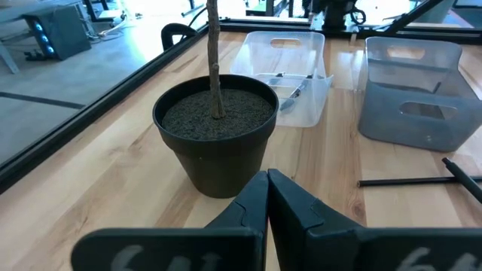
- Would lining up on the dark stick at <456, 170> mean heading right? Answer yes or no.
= Yes.
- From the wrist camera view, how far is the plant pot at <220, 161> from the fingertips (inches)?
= 4.4
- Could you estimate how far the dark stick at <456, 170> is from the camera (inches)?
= 11.0
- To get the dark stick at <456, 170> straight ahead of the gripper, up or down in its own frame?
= down
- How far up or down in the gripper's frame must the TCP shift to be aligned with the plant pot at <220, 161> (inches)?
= down: 1.5
